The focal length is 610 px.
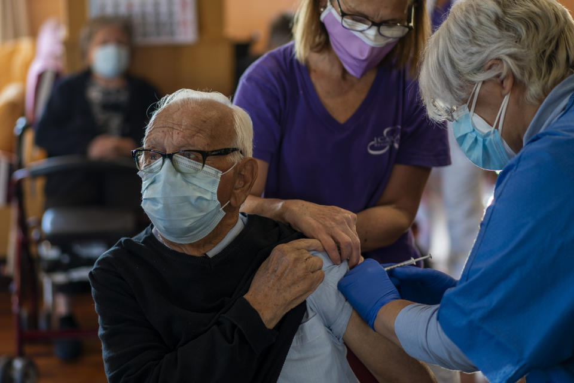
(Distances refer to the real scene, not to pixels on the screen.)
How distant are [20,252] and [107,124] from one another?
2.96 feet

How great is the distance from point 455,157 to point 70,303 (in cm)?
235

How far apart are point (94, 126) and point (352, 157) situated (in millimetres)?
2190

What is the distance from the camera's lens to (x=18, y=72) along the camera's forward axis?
4957 mm

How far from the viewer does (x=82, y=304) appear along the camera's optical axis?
13.1 feet

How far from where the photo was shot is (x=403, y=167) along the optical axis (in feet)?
5.64

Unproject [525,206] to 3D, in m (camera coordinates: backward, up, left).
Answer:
(-1.02, -0.02, -0.40)

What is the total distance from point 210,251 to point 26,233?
1.88m

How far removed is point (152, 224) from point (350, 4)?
74cm

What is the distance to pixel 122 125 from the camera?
346 cm

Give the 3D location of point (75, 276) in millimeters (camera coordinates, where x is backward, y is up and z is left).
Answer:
(-3045, -428, 1065)

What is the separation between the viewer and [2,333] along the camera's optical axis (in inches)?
136

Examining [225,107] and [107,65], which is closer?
[225,107]

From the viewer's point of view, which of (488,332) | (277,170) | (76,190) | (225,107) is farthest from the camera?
(76,190)

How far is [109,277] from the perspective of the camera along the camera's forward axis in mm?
1312

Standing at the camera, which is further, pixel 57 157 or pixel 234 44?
pixel 234 44

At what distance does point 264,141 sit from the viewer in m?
1.61

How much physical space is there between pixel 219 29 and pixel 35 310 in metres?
1.93

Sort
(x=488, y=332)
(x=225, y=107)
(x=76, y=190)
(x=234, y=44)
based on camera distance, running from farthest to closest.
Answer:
1. (x=234, y=44)
2. (x=76, y=190)
3. (x=225, y=107)
4. (x=488, y=332)

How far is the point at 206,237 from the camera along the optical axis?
1404 mm

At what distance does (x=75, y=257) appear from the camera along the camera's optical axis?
10.0 feet

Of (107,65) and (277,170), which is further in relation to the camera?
(107,65)

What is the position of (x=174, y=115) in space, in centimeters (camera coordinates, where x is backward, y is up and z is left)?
(-136, 17, 25)
